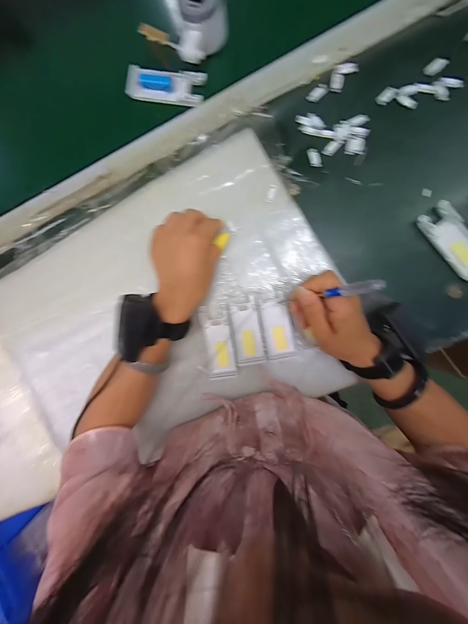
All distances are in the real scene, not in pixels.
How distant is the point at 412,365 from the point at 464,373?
0.344 metres

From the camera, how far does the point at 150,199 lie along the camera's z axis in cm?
34.9

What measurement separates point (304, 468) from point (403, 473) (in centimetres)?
8.7

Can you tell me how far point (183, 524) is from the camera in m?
0.215

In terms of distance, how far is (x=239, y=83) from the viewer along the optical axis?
12.72 inches

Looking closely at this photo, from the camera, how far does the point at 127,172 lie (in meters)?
0.343

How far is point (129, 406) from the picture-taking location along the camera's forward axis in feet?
0.991

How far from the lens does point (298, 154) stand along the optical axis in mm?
328

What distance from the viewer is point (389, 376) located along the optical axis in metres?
0.270

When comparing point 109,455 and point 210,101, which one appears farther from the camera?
point 210,101

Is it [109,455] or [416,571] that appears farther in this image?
[109,455]

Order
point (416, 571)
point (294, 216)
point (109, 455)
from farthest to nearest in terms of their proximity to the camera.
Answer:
1. point (294, 216)
2. point (109, 455)
3. point (416, 571)

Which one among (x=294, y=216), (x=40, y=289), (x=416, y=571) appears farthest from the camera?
(x=40, y=289)

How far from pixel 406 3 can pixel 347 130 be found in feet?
0.533

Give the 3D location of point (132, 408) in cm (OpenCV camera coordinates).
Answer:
(-13.1, 12.6, 30.6)

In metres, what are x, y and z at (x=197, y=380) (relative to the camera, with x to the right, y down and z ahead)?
(-0.052, 0.098, 0.337)

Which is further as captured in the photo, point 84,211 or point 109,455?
point 84,211

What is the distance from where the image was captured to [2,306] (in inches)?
14.91

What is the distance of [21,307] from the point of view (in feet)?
1.232

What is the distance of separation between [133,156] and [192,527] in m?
0.453

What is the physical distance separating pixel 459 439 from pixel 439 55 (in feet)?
1.569

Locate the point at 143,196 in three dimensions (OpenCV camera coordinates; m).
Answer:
(-0.134, -0.171, 0.349)

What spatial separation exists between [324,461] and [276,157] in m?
0.379
